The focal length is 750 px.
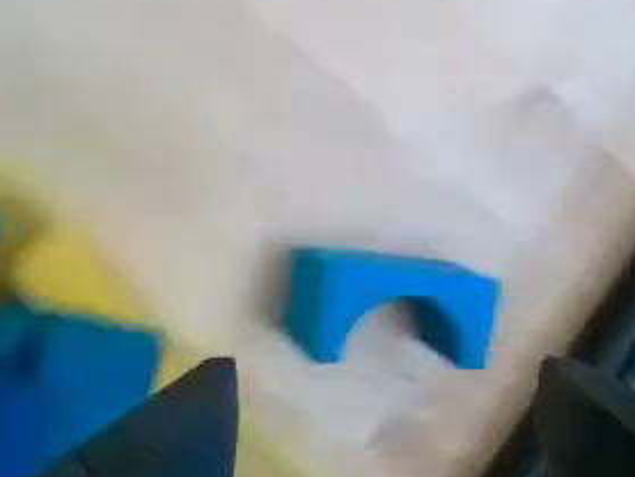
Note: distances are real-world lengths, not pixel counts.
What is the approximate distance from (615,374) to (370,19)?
0.533 feet

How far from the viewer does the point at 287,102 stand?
0.232 m

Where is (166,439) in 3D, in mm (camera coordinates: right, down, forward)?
(-15, 20, 75)

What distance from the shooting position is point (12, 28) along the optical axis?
0.203 m

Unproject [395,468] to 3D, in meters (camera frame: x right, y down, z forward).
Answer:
(0.029, 0.085, 0.270)

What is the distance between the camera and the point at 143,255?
0.226 m

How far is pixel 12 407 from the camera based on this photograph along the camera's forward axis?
0.581ft

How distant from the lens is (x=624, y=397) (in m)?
0.085

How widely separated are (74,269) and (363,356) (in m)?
0.101

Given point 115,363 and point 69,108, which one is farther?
point 69,108

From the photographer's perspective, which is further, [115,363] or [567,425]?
[115,363]

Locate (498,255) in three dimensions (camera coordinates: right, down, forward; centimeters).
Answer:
(6.6, 0.6, 26.9)

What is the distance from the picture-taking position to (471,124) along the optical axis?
25.5 centimetres

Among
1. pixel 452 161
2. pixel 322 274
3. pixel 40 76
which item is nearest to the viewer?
pixel 40 76

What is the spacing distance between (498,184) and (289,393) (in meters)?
0.103

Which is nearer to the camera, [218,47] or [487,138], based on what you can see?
[218,47]

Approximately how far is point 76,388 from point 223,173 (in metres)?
0.080

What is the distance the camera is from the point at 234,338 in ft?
0.788

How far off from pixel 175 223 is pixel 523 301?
0.133m

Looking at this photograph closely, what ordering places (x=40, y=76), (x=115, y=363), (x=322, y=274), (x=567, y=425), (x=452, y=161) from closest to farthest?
1. (x=567, y=425)
2. (x=115, y=363)
3. (x=40, y=76)
4. (x=322, y=274)
5. (x=452, y=161)

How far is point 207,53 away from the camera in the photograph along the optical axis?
0.726ft

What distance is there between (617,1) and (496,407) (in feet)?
0.509

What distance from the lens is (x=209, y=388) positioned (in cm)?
8.9
